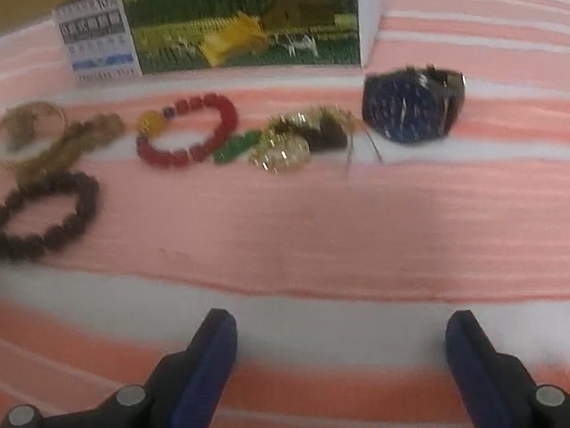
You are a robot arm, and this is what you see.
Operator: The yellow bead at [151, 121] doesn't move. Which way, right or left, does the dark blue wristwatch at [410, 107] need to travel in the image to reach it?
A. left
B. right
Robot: A. left
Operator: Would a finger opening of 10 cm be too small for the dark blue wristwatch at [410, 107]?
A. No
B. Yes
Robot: A. No
